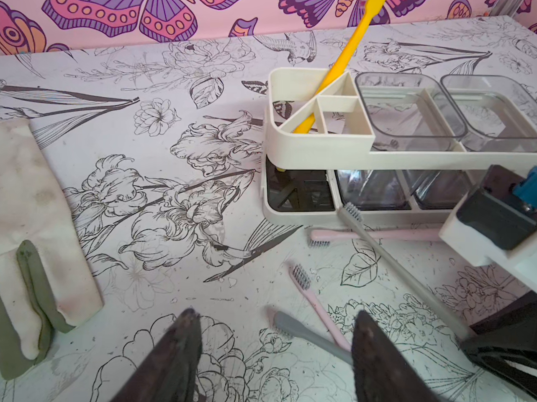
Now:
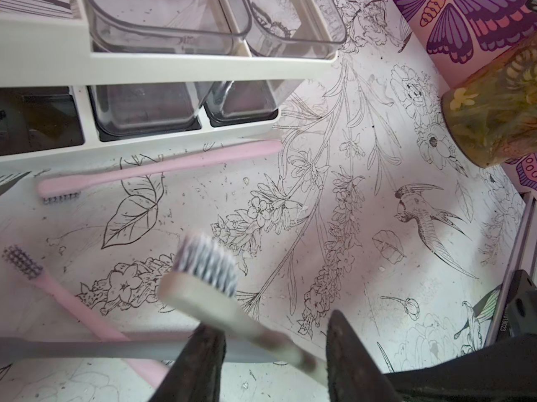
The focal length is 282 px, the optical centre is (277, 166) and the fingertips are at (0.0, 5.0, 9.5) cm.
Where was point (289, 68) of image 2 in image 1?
[500, 160]
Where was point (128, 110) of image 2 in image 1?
[361, 192]
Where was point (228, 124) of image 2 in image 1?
[434, 209]
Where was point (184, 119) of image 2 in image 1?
[398, 202]
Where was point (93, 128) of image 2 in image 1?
[340, 202]
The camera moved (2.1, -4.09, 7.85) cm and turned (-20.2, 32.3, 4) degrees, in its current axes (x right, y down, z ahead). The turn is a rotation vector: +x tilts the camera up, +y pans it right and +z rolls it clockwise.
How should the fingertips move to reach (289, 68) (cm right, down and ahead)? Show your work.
Same point in image 1: (500, 160)
Lens distortion: small
With the camera's turn undone = (500, 160) rotated by (20.2, -32.3, -4) degrees = (309, 58)
Parallax in x = 309 - 289 = 20 px
Pixels from centre = 309 - 277 = 32 px
Depth = (focal length * move right - pixels from centre * move ahead) / parallax = (282 * 2.1 - 32 * 7.85) / 20 = (592.2 - 251.2) / 20 = 341 / 20 = 17.1 cm
Right of the camera ≈ 0.7 cm
Down from the camera ≈ -5.6 cm
From the fingertips = (right, down, depth) - fingertips = (0.7, -5.6, 17.1) - (0.0, 5.0, 9.5) = (0.7, -10.6, 7.6) cm
If I closed now, would that point be between the fingertips? no
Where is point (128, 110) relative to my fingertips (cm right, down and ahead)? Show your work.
Same point in image 1: (361, 192)
Lens distortion: small
With the camera's turn undone = (361, 192) rotated by (20.2, -32.3, -4) degrees = (194, 88)
Parallax in x = 194 - 128 = 66 px
Pixels from centre = 194 - 277 = -83 px
Depth = (focal length * move right - pixels from centre * move ahead) / parallax = (282 * 2.1 - (-83) * 7.85) / 66 = (592.2 - (-651.55)) / 66 = 1243.75 / 66 = 18.8 cm
Right of the camera ≈ -9.9 cm
Down from the camera ≈ -3.5 cm
From the fingertips = (right, down, depth) - fingertips = (-9.9, -3.5, 18.8) - (0.0, 5.0, 9.5) = (-9.9, -8.5, 9.3) cm
If I closed now, would that point be between the fingertips? no
